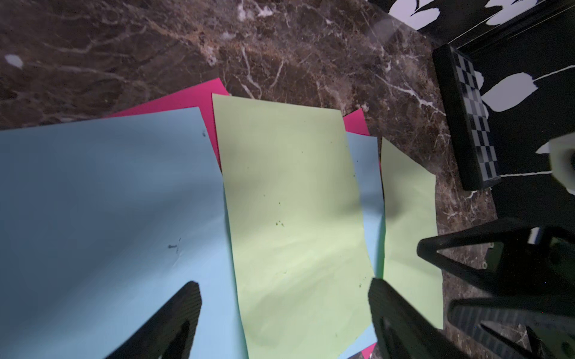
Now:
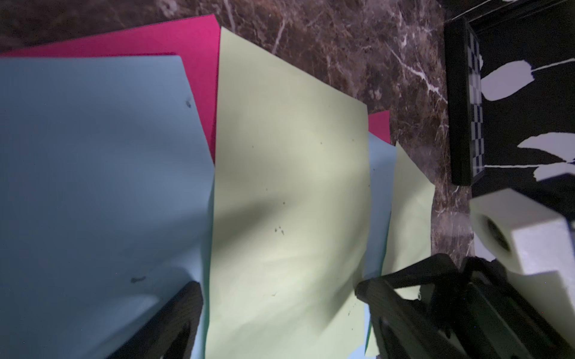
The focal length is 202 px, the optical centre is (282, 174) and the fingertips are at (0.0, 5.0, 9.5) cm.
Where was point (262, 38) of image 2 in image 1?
[267, 73]
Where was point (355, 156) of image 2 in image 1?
[335, 154]
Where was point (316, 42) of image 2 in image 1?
[307, 73]
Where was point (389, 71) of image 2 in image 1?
[375, 90]
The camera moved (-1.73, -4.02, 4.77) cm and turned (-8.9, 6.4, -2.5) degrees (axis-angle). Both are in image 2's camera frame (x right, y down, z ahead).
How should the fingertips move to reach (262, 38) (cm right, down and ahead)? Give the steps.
Same point in image 1: (267, 73)
Lens distortion: small
With the camera's turn undone = (267, 73) rotated by (8.9, -6.4, 2.5) degrees = (247, 27)
Parallax in x = 247 - 262 = -15 px
Pixels from centre = 247 - 282 = -35 px
Depth = (focal length · move right - pixels from centre · move ahead) / parallax = (202 · (-1.73) - (-35) · 4.77) / (-15) = (-349.46 - (-166.95)) / (-15) = -182.51 / (-15) = 12.2 cm
Right of the camera ≈ -1.2 cm
Down from the camera ≈ -7.7 cm
Offset = (right, down, depth) - fingertips = (-1.2, -7.7, 12.2) - (0.0, 5.0, 9.5) = (-1.2, -12.7, 2.7) cm
Between the fingers? no
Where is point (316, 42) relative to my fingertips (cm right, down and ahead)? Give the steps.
Same point in image 1: (307, 73)
Lens distortion: small
With the camera's turn undone = (307, 73) rotated by (8.9, -6.4, 2.5) degrees = (291, 32)
Parallax in x = 291 - 316 = -25 px
Pixels from centre = 291 - 282 = 9 px
Depth = (focal length · move right - pixels from centre · move ahead) / parallax = (202 · (-1.73) - 9 · 4.77) / (-25) = (-349.46 - 42.93) / (-25) = -392.39 / (-25) = 15.7 cm
Right of the camera ≈ 2.7 cm
Down from the camera ≈ -9.6 cm
Offset = (right, down, depth) - fingertips = (2.7, -9.6, 15.7) - (0.0, 5.0, 9.5) = (2.7, -14.6, 6.2) cm
Between the fingers? no
